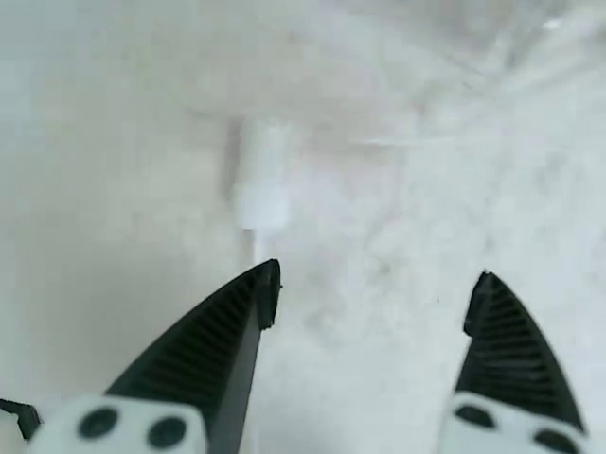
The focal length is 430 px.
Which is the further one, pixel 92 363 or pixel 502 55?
pixel 92 363

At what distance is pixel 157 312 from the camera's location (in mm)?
185

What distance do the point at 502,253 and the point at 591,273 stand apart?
3.7cm

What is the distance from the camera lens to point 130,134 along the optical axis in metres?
0.166

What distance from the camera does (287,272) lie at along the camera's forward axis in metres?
0.178

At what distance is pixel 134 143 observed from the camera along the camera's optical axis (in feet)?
0.547

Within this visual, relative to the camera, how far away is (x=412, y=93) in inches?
6.20

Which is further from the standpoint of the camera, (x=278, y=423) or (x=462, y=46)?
(x=278, y=423)

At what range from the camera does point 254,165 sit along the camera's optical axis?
167 mm

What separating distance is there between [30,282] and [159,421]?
0.144 metres

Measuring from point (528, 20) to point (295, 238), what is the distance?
0.115 m

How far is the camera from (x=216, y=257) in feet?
0.582

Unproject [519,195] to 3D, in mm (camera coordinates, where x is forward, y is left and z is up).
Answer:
(165, -80, 12)

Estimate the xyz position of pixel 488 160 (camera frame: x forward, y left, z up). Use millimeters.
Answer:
(163, -67, 25)

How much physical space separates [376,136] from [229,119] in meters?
0.056

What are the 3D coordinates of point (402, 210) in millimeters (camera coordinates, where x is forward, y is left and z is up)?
(169, -36, 7)

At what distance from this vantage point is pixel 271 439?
0.198 metres

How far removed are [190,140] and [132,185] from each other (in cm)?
3.1

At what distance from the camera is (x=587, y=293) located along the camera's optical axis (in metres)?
0.174

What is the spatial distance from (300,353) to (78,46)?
0.150 meters
